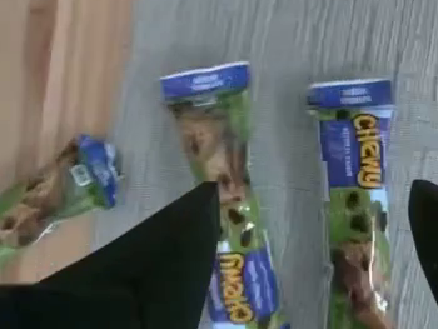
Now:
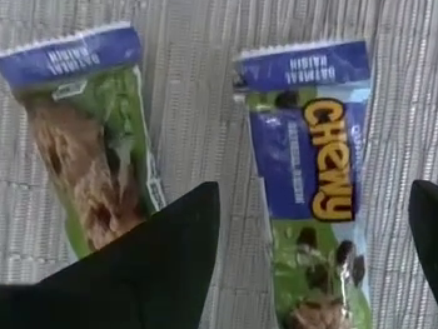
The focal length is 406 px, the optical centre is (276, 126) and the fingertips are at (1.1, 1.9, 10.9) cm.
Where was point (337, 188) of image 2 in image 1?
[372, 168]
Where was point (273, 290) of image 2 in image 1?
[328, 232]
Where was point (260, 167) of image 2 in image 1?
[324, 154]
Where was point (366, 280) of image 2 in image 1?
[387, 229]
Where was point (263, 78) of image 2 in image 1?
[327, 100]
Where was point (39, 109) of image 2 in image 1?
[185, 112]
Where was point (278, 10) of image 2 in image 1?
[335, 58]
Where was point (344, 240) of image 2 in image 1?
[376, 200]
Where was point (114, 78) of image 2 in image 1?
[234, 95]
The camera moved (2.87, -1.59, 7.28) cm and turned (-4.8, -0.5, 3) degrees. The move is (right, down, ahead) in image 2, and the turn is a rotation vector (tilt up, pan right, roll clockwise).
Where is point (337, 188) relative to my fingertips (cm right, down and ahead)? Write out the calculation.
Same point in image 1: (372, 168)
Lens distortion: small
With the camera's turn undone = (372, 168) rotated by (4.8, 0.5, -3) degrees = (376, 129)
Disparity in y = 129 − 188 = -59 px
Pixels from centre = 129 − 126 = 3 px
Depth = (focal length × move down − pixels from centre × move ahead) / disparity = (406 × (-1.59) − 3 × 7.28) / (-59) = (-645.54 − 21.84) / (-59) = -667.38 / (-59) = 11.3 cm
Right of the camera = (x − centre x) × depth / focal length = (337 − 276) × 11.3 / 406 = 1.7 cm
Down from the camera = (y − centre y) × depth / focal length = (188 − 126) × 11.3 / 406 = 1.7 cm
From the fingertips = (right, down, depth) − fingertips = (1.7, 1.7, 11.3) − (1.1, 1.9, 10.9) = (0.6, -0.2, 0.4) cm
Between the fingers? yes
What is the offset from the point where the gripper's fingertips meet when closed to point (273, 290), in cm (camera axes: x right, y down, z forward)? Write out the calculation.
Same point in image 1: (328, 232)
Lens distortion: small
With the camera's turn undone = (328, 232) rotated by (4.8, 0.5, -3) degrees = (335, 194)
Disparity in y = 194 − 290 = -96 px
Pixels from centre = 194 − 126 = 68 px
Depth = (focal length × move down − pixels from centre × move ahead) / disparity = (406 × (-1.59) − 68 × 7.28) / (-96) = (-645.54 − 495.04) / (-96) = -1140.58 / (-96) = 11.9 cm
Right of the camera = (x − centre x) × depth / focal length = (273 − 276) × 11.9 / 406 = -0.1 cm
Down from the camera = (y − centre y) × depth / focal length = (290 − 126) × 11.9 / 406 = 4.8 cm
From the fingertips = (right, down, depth) − fingertips = (-0.1, 4.8, 11.9) − (1.1, 1.9, 10.9) = (-1.2, 2.9, 1.0) cm
Between the fingers? no
